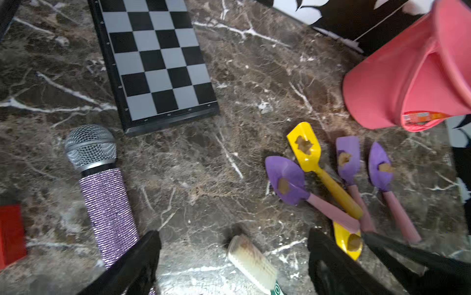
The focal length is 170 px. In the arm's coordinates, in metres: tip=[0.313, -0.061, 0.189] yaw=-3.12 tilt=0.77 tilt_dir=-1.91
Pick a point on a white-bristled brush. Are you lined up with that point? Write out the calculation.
White-bristled brush: pixel (246, 256)
Spot straight below the gripper: (195, 205)
Offset right in the picture ~ 0.077 m
Offset up in the picture ~ -0.071 m
Picture right, in the arm's axes = (cos(yaw), sin(yaw)) = (cos(-3.12), sin(-3.12)) = (-1.000, -0.022)
Picture up, in the arm's axes = (-sin(yaw), cos(yaw)) = (0.022, -1.000)
Move = offset right * picture right + offset up * picture up = 0.077 * (-1.000, -0.022) + (-0.071) * (0.022, -1.000) = (-0.079, 0.069) m
Goal = tip + move = (0.313, -0.061) + (-0.079, 0.069) = (0.234, 0.008) m
Distance to move = sqrt((-0.079)**2 + 0.069**2) = 0.105 m
Lined up (within 0.02 m)? 0.105 >= 0.02, so no
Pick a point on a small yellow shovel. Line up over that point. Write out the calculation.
Small yellow shovel: pixel (301, 137)
Spot straight below the gripper: (195, 205)
Offset right in the picture ~ 0.206 m
Offset up in the picture ~ 0.116 m
Picture right, in the arm's axes = (cos(yaw), sin(yaw)) = (cos(-3.12), sin(-3.12)) = (-1.000, -0.022)
Picture up, in the arm's axes = (-sin(yaw), cos(yaw)) = (0.022, -1.000)
Move = offset right * picture right + offset up * picture up = 0.206 * (-1.000, -0.022) + 0.116 * (0.022, -1.000) = (-0.203, -0.121) m
Goal = tip + move = (0.313, -0.061) + (-0.203, -0.121) = (0.110, -0.182) m
Distance to move = sqrt((-0.203)**2 + (-0.121)**2) = 0.236 m
Lined up before moving (within 0.02 m)? 0.236 >= 0.02, so no
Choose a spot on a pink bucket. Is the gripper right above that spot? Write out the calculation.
Pink bucket: pixel (414, 77)
Spot straight below the gripper: (195, 205)
Offset right in the picture ~ 0.328 m
Offset up in the picture ~ 0.186 m
Picture right, in the arm's axes = (cos(yaw), sin(yaw)) = (cos(-3.12), sin(-3.12)) = (-1.000, -0.022)
Picture up, in the arm's axes = (-sin(yaw), cos(yaw)) = (0.022, -1.000)
Move = offset right * picture right + offset up * picture up = 0.328 * (-1.000, -0.022) + 0.186 * (0.022, -1.000) = (-0.324, -0.193) m
Goal = tip + move = (0.313, -0.061) + (-0.324, -0.193) = (-0.011, -0.254) m
Distance to move = sqrt((-0.324)**2 + (-0.193)**2) = 0.377 m
Lined up (within 0.02 m)? 0.377 >= 0.02, so no
